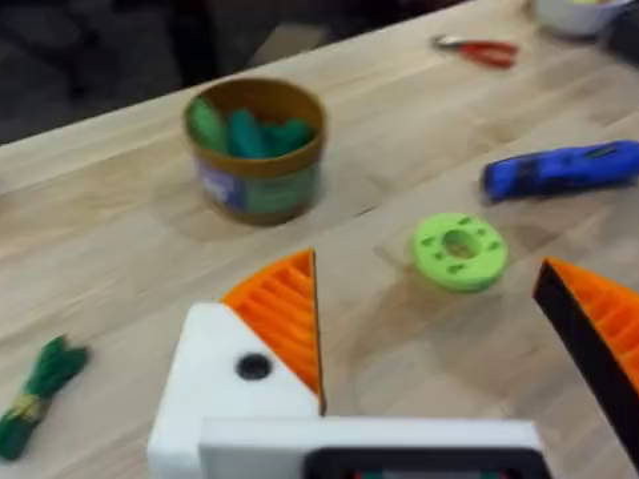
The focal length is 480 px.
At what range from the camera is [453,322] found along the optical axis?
0.441 m

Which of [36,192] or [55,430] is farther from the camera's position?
[36,192]

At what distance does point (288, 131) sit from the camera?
0.486m

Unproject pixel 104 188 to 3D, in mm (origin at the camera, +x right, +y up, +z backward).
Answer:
(-239, 57, -537)

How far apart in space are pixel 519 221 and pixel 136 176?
1.403ft

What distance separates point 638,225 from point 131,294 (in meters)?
0.529

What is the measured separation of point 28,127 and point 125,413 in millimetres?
2106

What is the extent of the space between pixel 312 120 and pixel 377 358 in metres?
0.249

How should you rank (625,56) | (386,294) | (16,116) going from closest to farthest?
(386,294)
(625,56)
(16,116)

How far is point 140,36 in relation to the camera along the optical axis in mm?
2594

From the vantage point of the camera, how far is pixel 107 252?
480 mm

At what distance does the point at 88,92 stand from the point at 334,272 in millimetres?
2202

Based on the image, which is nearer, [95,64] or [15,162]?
[15,162]

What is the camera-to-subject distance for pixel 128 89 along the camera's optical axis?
226.9cm

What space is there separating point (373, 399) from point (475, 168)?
1.040 feet

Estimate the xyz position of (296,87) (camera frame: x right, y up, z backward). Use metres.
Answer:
(-0.024, 0.158, -0.504)

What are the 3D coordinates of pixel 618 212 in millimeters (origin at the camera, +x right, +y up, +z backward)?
(330, 30, -539)

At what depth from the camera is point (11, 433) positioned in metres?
0.351

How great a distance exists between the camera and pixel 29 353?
16.12 inches

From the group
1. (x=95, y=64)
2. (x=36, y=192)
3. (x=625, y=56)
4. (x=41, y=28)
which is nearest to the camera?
(x=36, y=192)

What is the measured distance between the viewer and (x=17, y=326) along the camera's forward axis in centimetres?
42.5

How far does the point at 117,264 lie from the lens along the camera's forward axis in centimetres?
47.1

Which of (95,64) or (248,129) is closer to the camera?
(248,129)
